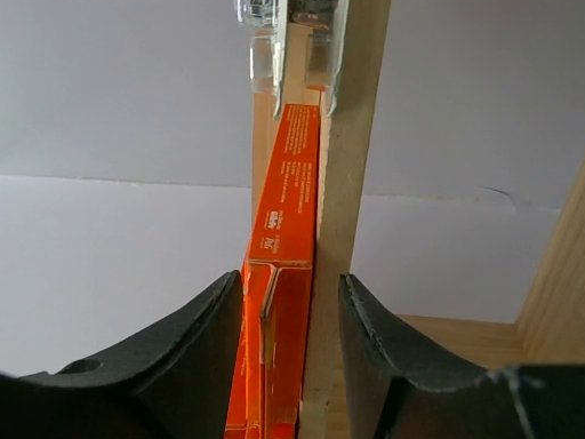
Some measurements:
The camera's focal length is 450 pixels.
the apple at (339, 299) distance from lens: Apple not visible
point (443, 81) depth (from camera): 49.2 centimeters
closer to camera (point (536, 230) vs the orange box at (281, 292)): The orange box at (281, 292)
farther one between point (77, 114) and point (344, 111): Point (77, 114)
